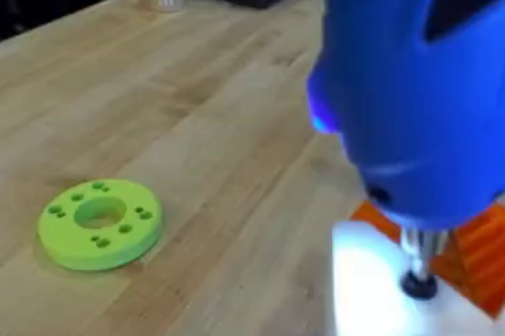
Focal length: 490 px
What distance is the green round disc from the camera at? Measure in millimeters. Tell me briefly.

The depth of the green round disc is 395 mm.

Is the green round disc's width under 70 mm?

no

